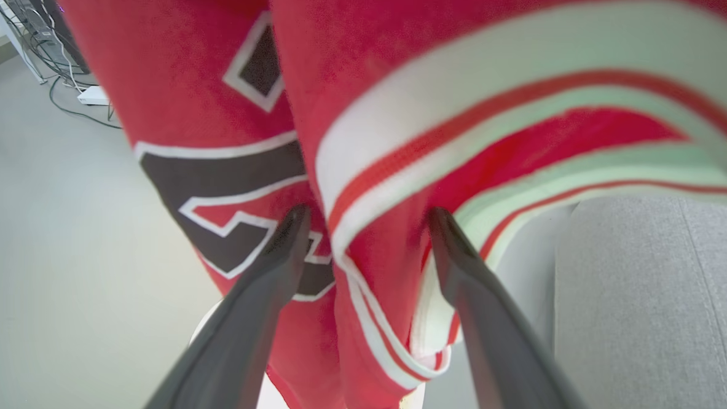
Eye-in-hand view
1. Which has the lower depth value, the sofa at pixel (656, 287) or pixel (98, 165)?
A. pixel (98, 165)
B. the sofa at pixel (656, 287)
B.
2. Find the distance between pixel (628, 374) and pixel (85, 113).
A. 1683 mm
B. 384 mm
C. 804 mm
A.
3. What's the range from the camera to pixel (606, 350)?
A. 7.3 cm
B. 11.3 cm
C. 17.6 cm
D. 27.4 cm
D.
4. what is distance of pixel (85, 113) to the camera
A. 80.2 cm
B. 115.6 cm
B.
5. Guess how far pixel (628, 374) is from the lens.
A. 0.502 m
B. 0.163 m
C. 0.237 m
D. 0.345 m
C.
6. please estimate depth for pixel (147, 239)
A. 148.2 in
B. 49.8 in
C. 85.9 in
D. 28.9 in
D.
